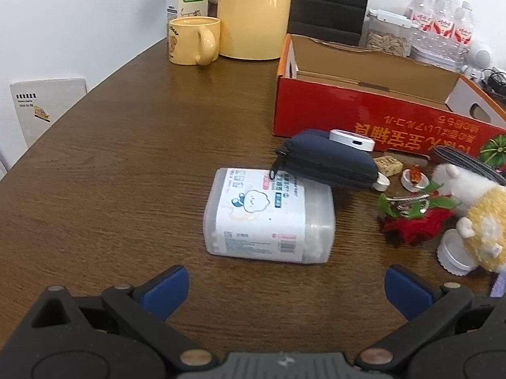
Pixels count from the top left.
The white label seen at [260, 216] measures 5.5 cm across.
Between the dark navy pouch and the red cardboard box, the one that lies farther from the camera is the red cardboard box.
